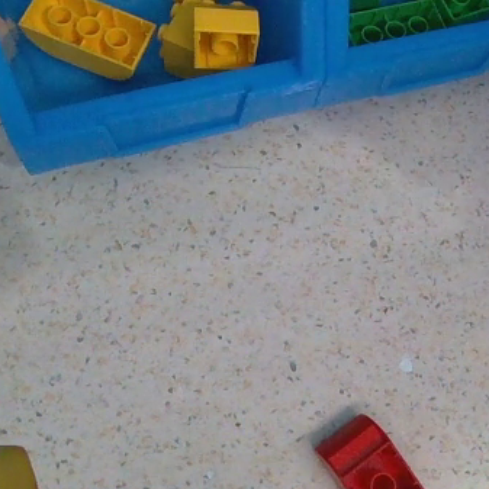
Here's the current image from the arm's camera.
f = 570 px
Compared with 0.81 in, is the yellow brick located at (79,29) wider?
Yes.

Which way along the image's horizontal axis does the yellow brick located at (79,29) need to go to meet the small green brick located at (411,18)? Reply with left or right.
right

